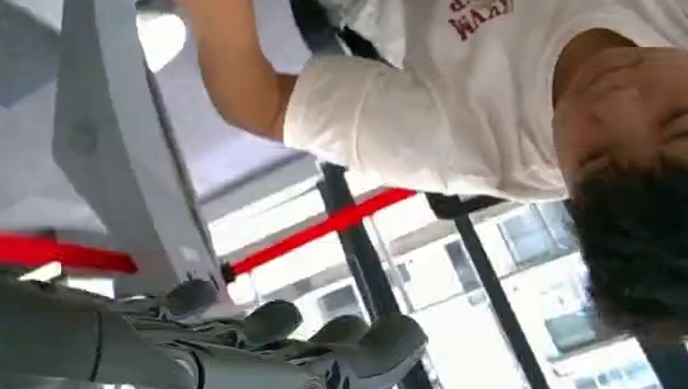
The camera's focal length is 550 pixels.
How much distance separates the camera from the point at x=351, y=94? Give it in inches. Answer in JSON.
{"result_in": 23.8}
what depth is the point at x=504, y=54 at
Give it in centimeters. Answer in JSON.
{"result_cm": 61.2}
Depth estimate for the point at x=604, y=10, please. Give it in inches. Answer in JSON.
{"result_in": 22.3}
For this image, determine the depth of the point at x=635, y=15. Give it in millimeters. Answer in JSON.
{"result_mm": 559}
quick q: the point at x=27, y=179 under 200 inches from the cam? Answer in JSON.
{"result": true}
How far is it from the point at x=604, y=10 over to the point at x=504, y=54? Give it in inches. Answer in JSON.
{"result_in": 3.9}
